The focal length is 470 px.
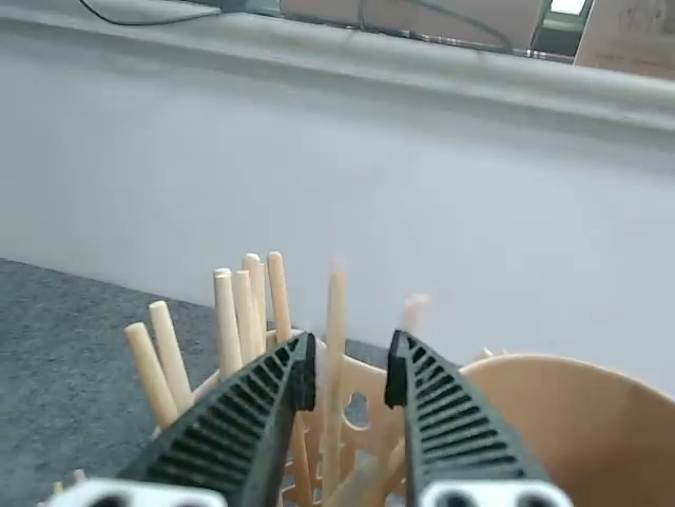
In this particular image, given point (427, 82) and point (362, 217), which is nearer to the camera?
point (427, 82)

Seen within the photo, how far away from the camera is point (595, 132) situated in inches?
13.59

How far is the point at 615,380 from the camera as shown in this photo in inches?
5.40

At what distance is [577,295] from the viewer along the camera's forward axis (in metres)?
0.396

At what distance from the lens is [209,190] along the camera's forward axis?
0.439m

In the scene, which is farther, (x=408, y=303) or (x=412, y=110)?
(x=408, y=303)

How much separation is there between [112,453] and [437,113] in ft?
1.076

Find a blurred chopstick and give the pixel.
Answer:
(334,313)

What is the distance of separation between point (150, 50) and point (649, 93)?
1.231 feet

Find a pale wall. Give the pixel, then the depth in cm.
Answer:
(422,180), 39.1 cm

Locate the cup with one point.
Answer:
(559,423)

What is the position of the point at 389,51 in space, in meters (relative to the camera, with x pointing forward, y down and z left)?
(0.332, -0.141, -0.028)

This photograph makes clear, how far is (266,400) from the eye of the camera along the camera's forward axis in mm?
102

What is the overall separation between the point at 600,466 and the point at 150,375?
0.438 ft

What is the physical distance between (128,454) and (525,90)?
357 millimetres

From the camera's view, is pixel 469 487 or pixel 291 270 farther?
pixel 291 270

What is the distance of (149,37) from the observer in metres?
0.368

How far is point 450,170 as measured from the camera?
382 millimetres

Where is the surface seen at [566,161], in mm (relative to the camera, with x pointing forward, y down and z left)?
(359, -70, -163)

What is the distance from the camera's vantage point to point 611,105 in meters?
0.317
